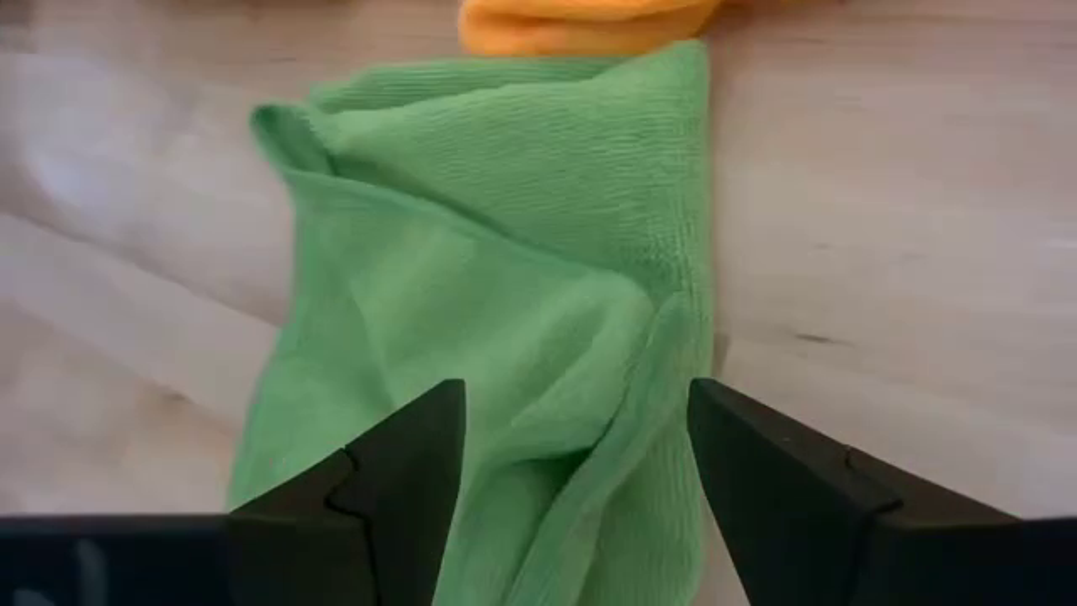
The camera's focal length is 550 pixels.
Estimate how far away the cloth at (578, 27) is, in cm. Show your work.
Physical span ≈ 7.7 cm
Opposite edges: (460, 27), (702, 27)
Span in the image = 702 - 460 = 242 px
Depth = focal length × physical span / span in the image = 550 × 7.7 / 242 = 17.5 cm
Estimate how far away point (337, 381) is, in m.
0.200
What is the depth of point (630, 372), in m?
0.154
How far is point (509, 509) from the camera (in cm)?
16.3
